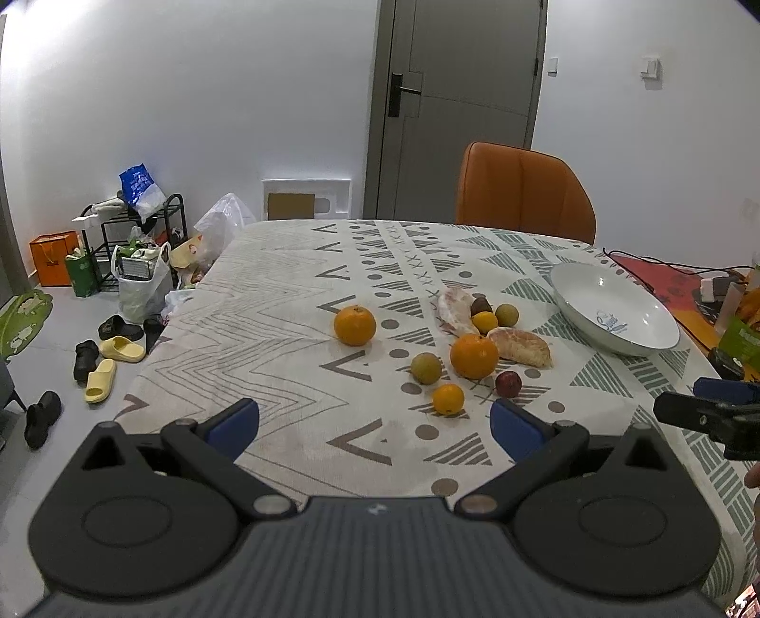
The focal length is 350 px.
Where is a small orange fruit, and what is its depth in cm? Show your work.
Pixel: (355, 324)
Opposite edges: (333, 325), (375, 325)
Size in the image = 375 − 333 = 42 px
Real size ≈ 4.0 cm
Distance from the camera = focal length × real size ÷ size in the image = 350 × 4.0 ÷ 42 = 33.3 cm
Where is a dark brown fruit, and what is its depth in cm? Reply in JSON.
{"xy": [481, 305], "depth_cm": 38.3}
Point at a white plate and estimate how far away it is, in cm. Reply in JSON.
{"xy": [605, 305], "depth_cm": 44.2}
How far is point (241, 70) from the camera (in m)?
1.335
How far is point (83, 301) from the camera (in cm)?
159.0
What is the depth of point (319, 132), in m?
1.585
